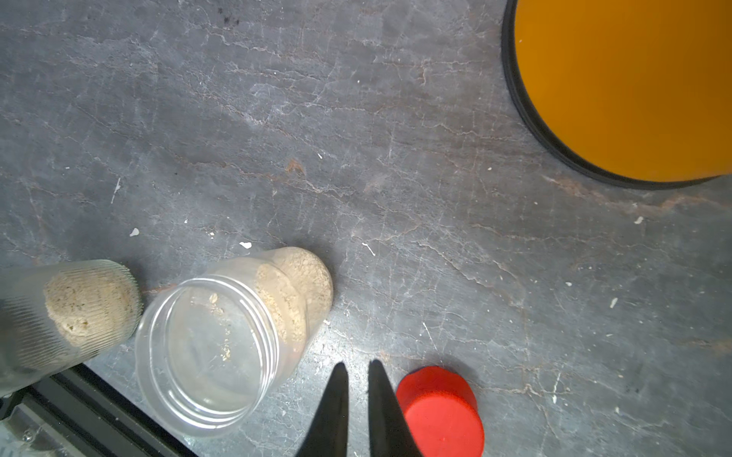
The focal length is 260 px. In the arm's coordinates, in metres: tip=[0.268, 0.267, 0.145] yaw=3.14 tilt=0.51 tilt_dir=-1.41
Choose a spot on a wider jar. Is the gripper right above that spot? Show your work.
Wider jar: at (227, 330)
Spot straight below the gripper: (374, 294)
Offset right in the picture ~ -0.064 m
Offset up in the picture ~ 0.006 m (as if seen from straight overhead; perspective puts the point's pixel below the landing spot)
Picture right, in the arm's axes = (cos(yaw), sin(yaw)) = (cos(3.14), sin(3.14)) = (-1.000, 0.002)
Picture up, in the arm's axes = (-sin(yaw), cos(yaw)) = (-0.002, -1.000)
Move = offset right * picture right + offset up * picture up = -0.064 * (-1.000, 0.002) + 0.006 * (-0.002, -1.000) = (0.064, -0.006) m
Target = tip + move = (0.268, 0.267) + (0.064, -0.006) = (0.332, 0.261) m
Length of the move = sqrt(0.064**2 + (-0.006)**2) = 0.064 m
Lined up (within 0.02 m)? 0.064 >= 0.02, so no
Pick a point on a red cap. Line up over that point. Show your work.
Red cap: at (435, 397)
Spot straight below the gripper: (374, 294)
Offset right in the picture ~ 0.049 m
Offset up in the picture ~ -0.067 m
Picture right, in the arm's axes = (cos(yaw), sin(yaw)) = (cos(3.14), sin(3.14)) = (-1.000, 0.002)
Picture up, in the arm's axes = (-sin(yaw), cos(yaw)) = (-0.002, -1.000)
Move = offset right * picture right + offset up * picture up = 0.049 * (-1.000, 0.002) + (-0.067) * (-0.002, -1.000) = (-0.049, 0.067) m
Target = tip + move = (0.268, 0.267) + (-0.049, 0.067) = (0.219, 0.334) m
Length of the move = sqrt((-0.049)**2 + 0.067**2) = 0.083 m
Lined up before moving (within 0.02 m)? 0.083 >= 0.02, so no
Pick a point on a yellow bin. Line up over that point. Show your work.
Yellow bin: at (618, 70)
Spot straight below the gripper: (374, 294)
Offset right in the picture ~ 0.189 m
Offset up in the picture ~ 0.168 m
Picture right, in the arm's axes = (cos(yaw), sin(yaw)) = (cos(3.14), sin(3.14)) = (-1.000, 0.002)
Picture up, in the arm's axes = (-sin(yaw), cos(yaw)) = (-0.002, -1.000)
Move = offset right * picture right + offset up * picture up = 0.189 * (-1.000, 0.002) + 0.168 * (-0.002, -1.000) = (-0.189, -0.168) m
Target = tip + move = (0.268, 0.267) + (-0.189, -0.168) = (0.079, 0.099) m
Length of the move = sqrt((-0.189)**2 + (-0.168)**2) = 0.253 m
Lined up before moving (within 0.02 m)? 0.253 >= 0.02, so no
